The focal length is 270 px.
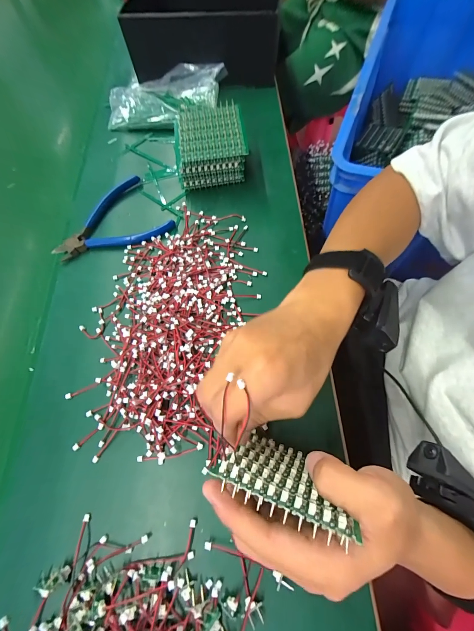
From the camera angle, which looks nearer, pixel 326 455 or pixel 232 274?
pixel 326 455

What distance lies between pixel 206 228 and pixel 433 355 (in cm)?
32.8

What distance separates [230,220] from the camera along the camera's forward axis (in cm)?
33.4

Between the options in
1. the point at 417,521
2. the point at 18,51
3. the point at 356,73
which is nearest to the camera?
the point at 417,521

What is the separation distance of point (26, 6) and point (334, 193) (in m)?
1.334

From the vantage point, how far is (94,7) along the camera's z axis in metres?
0.952

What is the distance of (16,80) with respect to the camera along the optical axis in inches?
44.69

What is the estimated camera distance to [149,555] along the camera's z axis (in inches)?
8.42

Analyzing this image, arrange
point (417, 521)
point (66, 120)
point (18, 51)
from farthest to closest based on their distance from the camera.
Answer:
point (66, 120)
point (18, 51)
point (417, 521)

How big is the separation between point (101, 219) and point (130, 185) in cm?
6.4

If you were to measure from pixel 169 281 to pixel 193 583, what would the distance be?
259 millimetres

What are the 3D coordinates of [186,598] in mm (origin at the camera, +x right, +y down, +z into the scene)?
(-36, 205, 196)

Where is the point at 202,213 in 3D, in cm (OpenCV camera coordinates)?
(-4.4, -13.0, 34.5)

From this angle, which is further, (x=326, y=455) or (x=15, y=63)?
(x=15, y=63)

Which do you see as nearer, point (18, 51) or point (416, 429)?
point (416, 429)

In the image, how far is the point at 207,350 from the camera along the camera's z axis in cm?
27.1

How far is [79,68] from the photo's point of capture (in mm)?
1132

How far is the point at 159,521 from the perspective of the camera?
8.77 inches

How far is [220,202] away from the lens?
35.3cm

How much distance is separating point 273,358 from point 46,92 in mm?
1660

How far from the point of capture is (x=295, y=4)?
3.176 ft

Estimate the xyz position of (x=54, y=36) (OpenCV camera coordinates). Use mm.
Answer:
(-695, -1064, 1031)

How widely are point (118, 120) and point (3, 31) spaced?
1.162 meters
